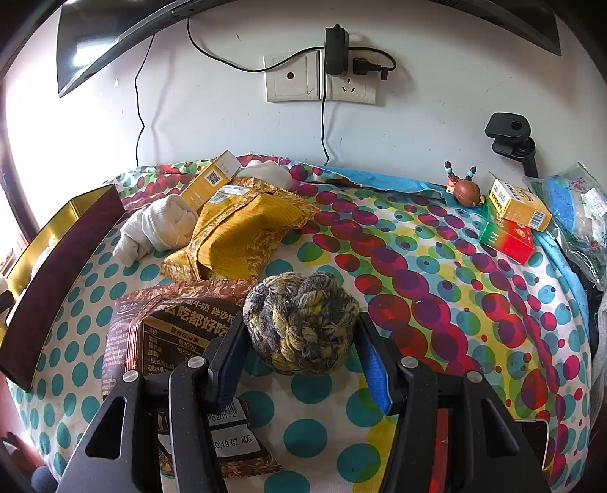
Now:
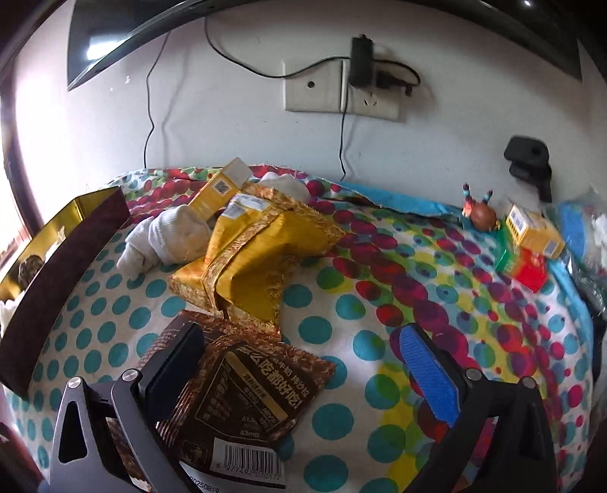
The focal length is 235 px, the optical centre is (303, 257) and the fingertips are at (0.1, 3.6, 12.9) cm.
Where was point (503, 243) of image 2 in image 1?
[487, 216]
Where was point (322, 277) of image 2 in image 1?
[302, 251]
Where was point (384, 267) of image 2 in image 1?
[364, 241]
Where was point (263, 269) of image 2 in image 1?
[243, 243]
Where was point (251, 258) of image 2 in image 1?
[229, 229]
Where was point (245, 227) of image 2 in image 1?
[226, 208]
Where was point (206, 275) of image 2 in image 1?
[189, 248]
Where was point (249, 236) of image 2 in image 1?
[228, 213]
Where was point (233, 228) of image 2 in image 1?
[216, 210]
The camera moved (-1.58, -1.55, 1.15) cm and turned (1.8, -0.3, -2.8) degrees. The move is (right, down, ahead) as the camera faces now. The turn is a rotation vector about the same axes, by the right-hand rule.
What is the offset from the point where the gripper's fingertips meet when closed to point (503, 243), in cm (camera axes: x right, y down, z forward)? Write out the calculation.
Same point in image 1: (487, 216)
Lens distortion: too large to triangulate
Depth by eye ~ 21.0 cm
Right of the camera ~ 24.7 cm
Down from the camera ~ -1.8 cm
From the fingertips = (right, down, depth) - fingertips = (24.7, -1.8, 21.0) - (0.1, 3.6, 12.9) = (24.6, -5.4, 8.1) cm
Between the fingers? no
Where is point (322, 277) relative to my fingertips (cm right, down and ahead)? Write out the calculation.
Same point in image 1: (302, 251)
Lens distortion: small
With the camera's turn undone = (302, 251) rotated by (-1.8, 0.3, 2.8) degrees = (303, 258)
Disparity in x = 303 - 322 = -19 px
Pixels from centre = 303 - 303 = 0 px
Depth = (focal length * move right - pixels from centre * move ahead) / disparity = (235 * (-1.58) - 0 * 1.15) / (-19) = (-371.3 - 0) / (-19) = -371.3 / (-19) = 19.5 cm
Right of the camera = (x - centre x) * depth / focal length = (322 - 303) * 19.5 / 235 = 1.6 cm
Down from the camera = (y - centre y) * depth / focal length = (277 - 257) * 19.5 / 235 = 1.7 cm
From the fingertips = (right, down, depth) - fingertips = (1.6, 1.7, 19.5) - (0.1, 3.6, 12.9) = (1.5, -1.9, 6.6) cm
Between the fingers? no
